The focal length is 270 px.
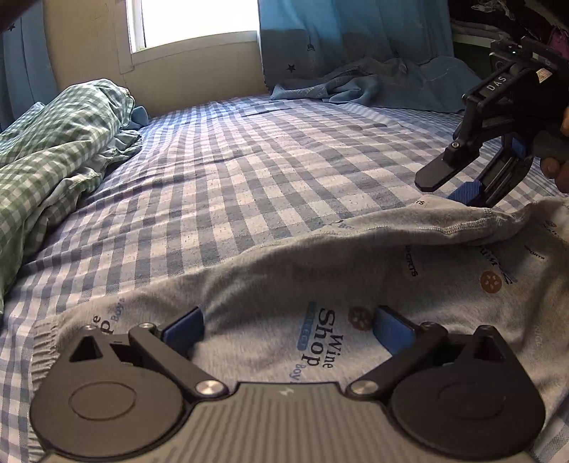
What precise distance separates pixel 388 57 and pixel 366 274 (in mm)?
1253

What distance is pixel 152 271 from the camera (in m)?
0.193

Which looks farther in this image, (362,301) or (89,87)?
(89,87)

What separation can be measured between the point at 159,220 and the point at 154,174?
13.5cm

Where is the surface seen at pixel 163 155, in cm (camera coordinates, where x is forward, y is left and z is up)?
(40.7, 21.9, 16.1)

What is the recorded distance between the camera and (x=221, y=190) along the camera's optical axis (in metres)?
0.287

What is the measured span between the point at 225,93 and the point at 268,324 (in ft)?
3.206

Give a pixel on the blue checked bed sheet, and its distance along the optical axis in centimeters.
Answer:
(249, 160), 35.0 centimeters

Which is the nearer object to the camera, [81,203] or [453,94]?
[81,203]

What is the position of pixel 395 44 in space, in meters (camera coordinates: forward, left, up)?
(0.907, -0.516, 0.970)

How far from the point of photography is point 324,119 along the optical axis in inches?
20.56

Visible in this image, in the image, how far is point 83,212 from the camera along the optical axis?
0.282 metres

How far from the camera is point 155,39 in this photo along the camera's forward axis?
731 mm

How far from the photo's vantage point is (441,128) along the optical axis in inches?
19.79

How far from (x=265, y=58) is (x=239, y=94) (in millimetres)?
175

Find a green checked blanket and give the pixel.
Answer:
[53,142]

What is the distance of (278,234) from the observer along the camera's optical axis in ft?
0.711

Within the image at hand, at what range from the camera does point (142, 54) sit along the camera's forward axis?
657 millimetres

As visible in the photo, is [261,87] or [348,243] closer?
[348,243]
